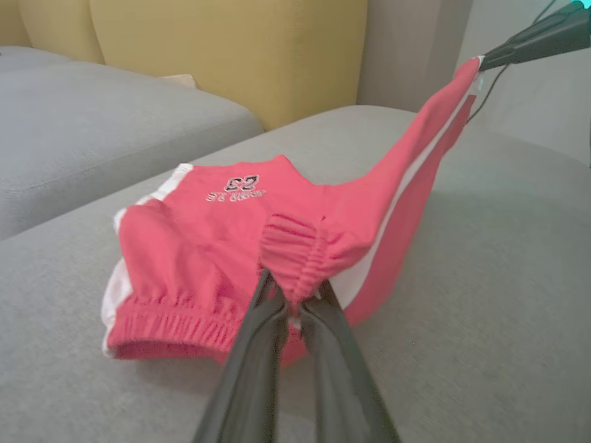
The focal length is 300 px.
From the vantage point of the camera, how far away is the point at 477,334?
208 millimetres

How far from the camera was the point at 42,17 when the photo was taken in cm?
158.3

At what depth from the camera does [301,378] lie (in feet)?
0.567

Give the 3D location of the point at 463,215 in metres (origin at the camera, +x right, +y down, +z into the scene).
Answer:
(0.175, -0.006, 0.314)

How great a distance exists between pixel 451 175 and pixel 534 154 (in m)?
0.203

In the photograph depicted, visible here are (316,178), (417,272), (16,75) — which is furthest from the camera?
(16,75)

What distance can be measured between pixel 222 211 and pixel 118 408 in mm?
174

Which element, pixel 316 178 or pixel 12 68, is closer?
pixel 316 178

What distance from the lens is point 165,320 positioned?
0.490 ft

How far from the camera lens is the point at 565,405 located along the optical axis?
7.09 inches

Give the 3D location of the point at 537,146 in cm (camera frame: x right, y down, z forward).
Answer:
(40.3, -12.5, 49.8)

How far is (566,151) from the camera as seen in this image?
82.8 cm

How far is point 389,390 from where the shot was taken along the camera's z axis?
0.568ft

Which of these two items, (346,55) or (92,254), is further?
(346,55)

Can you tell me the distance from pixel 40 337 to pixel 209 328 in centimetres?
13.7

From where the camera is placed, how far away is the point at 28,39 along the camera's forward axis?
194.9 centimetres

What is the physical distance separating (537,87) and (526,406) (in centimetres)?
95.9

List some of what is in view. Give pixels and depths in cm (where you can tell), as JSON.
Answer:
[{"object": "elastic waistband", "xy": [292, 264]}, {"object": "fabric", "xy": [416, 160]}, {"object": "grey sofa seat", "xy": [58, 129], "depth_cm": 55.6}]
